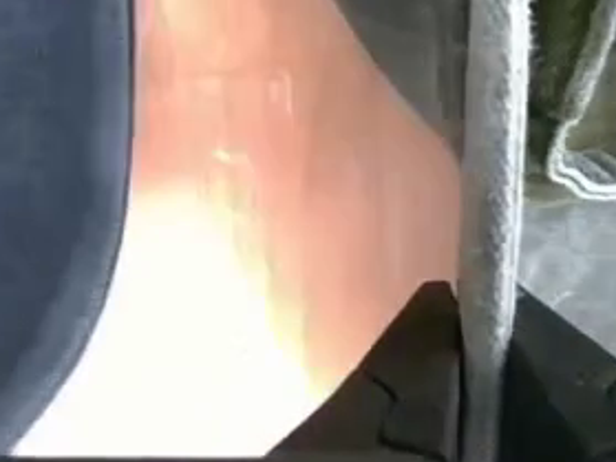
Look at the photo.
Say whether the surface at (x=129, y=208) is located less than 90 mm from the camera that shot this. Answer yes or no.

no

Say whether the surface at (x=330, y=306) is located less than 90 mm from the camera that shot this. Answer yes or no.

no

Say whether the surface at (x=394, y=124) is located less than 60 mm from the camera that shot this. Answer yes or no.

no

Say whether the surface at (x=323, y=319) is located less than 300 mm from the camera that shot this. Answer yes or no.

yes

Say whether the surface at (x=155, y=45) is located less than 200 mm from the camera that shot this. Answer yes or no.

yes

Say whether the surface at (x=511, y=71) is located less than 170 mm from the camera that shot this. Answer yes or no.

yes

